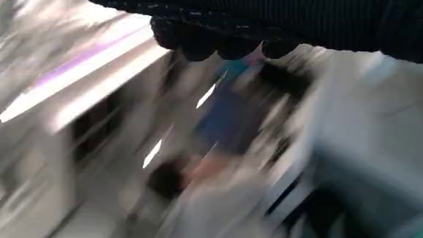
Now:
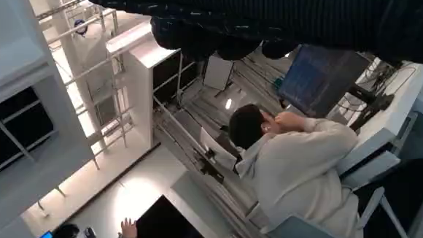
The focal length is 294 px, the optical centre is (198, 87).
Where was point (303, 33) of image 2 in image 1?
on the gripper
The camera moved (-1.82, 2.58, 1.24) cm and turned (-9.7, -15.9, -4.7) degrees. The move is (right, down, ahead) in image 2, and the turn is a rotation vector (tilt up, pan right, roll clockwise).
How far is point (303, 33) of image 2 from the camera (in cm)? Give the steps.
Same point in image 1: it moves with the camera, so can't triangulate
Estimated depth ≈ 6.3 cm
